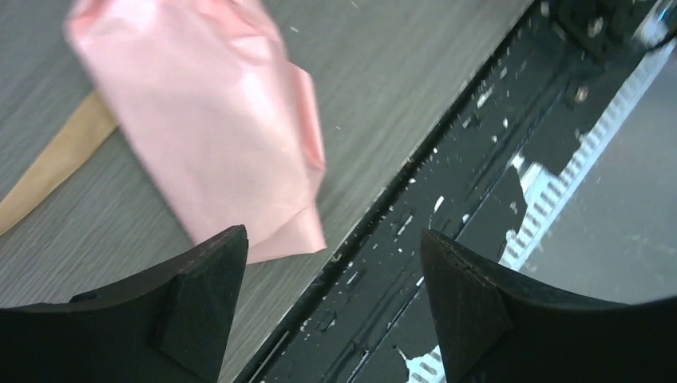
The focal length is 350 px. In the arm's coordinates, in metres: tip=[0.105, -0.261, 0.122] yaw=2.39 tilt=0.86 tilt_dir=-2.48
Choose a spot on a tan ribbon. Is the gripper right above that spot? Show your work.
Tan ribbon: at (90, 125)
Going straight down, the gripper lands at: (311, 216)
Gap right in the image ≈ -0.143 m
Gap up in the image ≈ 0.061 m
Image right, in the arm's axes = (cos(yaw), sin(yaw)) = (cos(2.39), sin(2.39)) = (-0.731, 0.683)
Image up, in the arm's axes = (-sin(yaw), cos(yaw)) = (-0.683, -0.731)
Move = gap right × image right + gap up × image up = -0.143 × (-0.731, 0.683) + 0.061 × (-0.683, -0.731) = (0.063, -0.142) m
Target = tip + move = (0.105, -0.261) + (0.063, -0.142) = (0.168, -0.403) m
Distance to move = √(0.063² + (-0.142)²) = 0.155 m
Lined up (within 0.02 m)? 0.155 ≥ 0.02, so no
